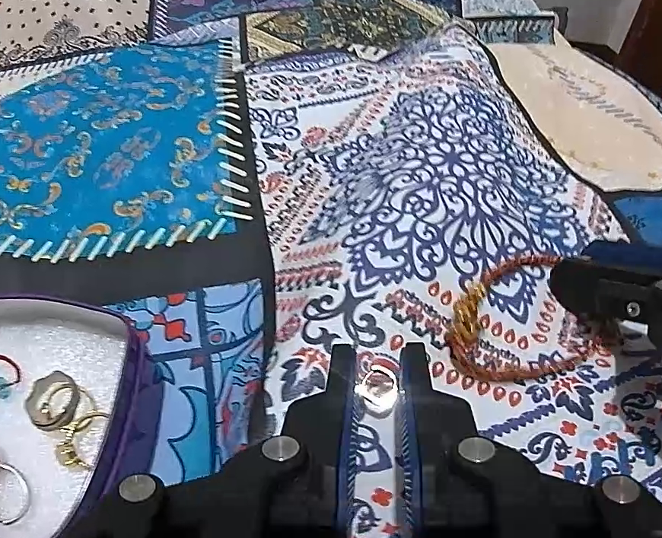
Comparing how far point (344, 15) and point (638, 238) are from the camera, the farther is point (344, 15).
Measured in 3D, the distance from point (167, 117) to point (344, 15) is 240 mm.
The z-distance from the camera to point (509, 507) is 63 mm.
